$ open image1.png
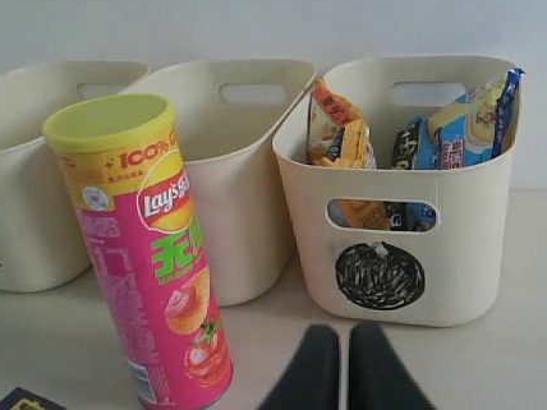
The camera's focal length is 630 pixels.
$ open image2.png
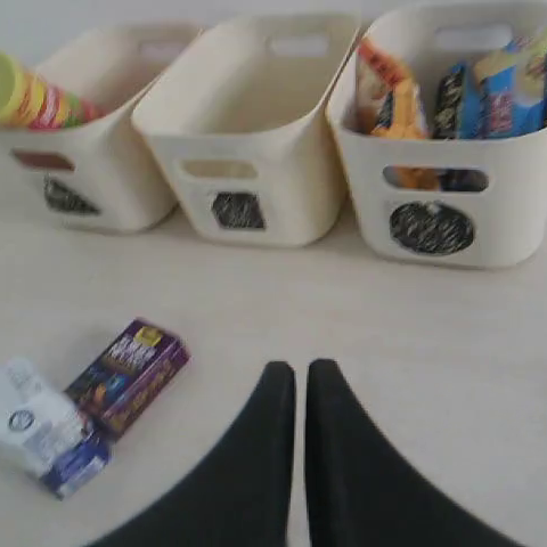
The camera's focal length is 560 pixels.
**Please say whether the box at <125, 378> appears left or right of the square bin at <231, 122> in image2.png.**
left

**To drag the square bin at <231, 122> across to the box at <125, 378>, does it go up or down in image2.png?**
down

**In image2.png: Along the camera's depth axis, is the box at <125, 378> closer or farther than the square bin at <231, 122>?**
closer

